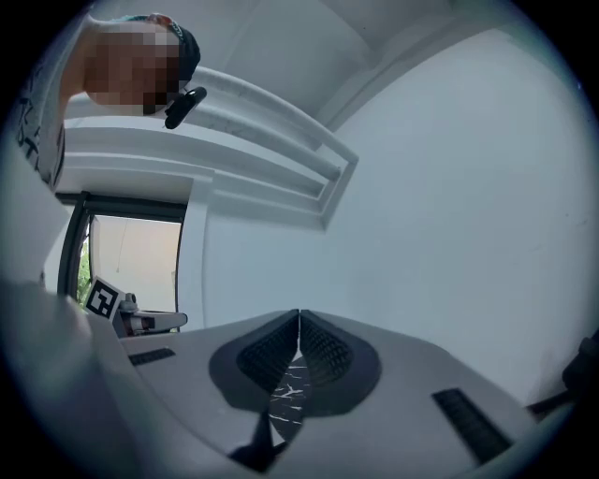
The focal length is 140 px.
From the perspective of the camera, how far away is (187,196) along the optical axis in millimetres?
777

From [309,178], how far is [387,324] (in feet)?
4.203

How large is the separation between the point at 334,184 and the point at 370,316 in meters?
1.110

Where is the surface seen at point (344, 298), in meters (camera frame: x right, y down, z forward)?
(0.338, 0.466, 1.025)

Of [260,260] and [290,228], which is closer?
[260,260]

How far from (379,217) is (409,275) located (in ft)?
1.360

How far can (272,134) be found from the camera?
0.753m

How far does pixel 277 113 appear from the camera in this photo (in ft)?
2.042

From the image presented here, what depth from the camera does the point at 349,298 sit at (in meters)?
0.992

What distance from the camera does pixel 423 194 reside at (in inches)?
25.44

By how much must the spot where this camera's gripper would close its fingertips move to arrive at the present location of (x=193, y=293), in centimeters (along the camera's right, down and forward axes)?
(-47.4, 18.8, 40.8)

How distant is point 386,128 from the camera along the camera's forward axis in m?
0.819

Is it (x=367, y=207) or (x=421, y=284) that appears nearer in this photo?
(x=421, y=284)

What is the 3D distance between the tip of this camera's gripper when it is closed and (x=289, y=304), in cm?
80.5

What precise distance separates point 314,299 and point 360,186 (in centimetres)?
91.1

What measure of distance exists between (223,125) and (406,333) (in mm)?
1603

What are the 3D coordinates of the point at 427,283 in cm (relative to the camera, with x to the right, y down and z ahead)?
(68.2, 23.8, 59.7)

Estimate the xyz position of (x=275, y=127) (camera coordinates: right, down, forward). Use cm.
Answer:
(-30.1, -130.3, 138.3)

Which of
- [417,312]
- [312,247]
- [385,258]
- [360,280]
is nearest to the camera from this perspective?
[417,312]

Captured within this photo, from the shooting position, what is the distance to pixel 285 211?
108.4 centimetres

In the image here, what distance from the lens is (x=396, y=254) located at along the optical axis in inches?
30.12

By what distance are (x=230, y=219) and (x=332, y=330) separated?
2.829 ft

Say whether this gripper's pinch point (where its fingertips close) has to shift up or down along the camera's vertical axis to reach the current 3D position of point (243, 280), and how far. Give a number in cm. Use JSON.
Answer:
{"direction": "down", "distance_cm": 17.1}

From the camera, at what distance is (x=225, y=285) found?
0.651 metres

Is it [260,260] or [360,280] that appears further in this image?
[360,280]

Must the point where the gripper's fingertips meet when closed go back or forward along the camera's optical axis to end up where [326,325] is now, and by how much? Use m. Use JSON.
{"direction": "back", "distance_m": 0.026}

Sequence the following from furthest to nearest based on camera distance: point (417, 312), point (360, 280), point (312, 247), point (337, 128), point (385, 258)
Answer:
point (337, 128) > point (312, 247) > point (360, 280) > point (385, 258) > point (417, 312)
